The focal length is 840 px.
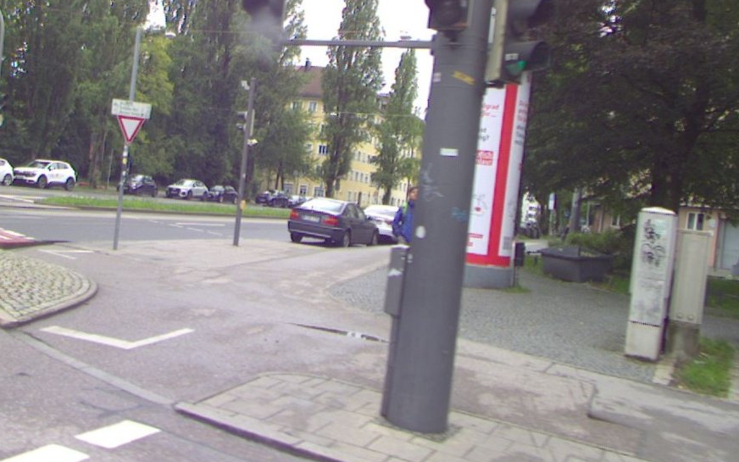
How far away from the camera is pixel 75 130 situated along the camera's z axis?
58391mm

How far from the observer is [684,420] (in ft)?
24.9

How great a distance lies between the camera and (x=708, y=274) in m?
10.6

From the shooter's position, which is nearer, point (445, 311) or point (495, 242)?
point (445, 311)

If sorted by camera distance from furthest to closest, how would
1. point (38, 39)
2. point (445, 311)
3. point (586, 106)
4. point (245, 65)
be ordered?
point (245, 65)
point (38, 39)
point (586, 106)
point (445, 311)

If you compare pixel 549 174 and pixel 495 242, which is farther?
pixel 549 174

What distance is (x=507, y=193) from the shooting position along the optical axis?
15865mm

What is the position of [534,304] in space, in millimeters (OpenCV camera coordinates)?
(2549, 1125, 14195)

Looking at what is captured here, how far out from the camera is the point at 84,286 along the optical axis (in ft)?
31.1

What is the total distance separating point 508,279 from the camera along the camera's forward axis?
16.0 meters

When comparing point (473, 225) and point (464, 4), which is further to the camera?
point (473, 225)

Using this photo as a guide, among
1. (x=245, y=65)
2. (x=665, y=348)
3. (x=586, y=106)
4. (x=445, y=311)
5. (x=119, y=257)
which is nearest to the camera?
(x=445, y=311)

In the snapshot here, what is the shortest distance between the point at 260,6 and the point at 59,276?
202 inches

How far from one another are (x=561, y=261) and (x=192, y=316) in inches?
529

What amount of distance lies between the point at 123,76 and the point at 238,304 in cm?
4061

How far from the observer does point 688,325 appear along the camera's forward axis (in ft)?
35.1

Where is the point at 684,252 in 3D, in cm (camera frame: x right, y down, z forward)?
(361, 22, 1071)

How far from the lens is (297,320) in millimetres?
9632

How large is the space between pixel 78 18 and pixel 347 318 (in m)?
47.1

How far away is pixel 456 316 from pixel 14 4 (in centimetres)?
5706

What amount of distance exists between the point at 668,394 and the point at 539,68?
4057mm

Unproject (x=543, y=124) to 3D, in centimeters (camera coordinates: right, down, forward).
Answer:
(440, -269, 2289)

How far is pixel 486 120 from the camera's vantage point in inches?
231
